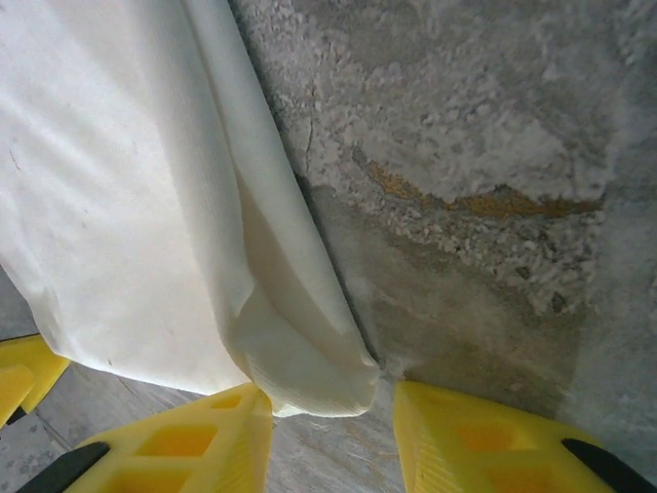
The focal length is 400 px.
Q1. Would point x=43, y=89 be more than 0.07 m from the camera in this shot?
A: No
B: Yes
A1. B

Q2. what is distance of point x=576, y=416 to the camera
A: 0.07 m
B: 0.02 m
C: 0.05 m
D: 0.03 m
A2. A

Q3. Need depth of point x=348, y=336 from the camera.
A: 0.09 m
B: 0.33 m
C: 0.17 m
D: 0.65 m
A3. A

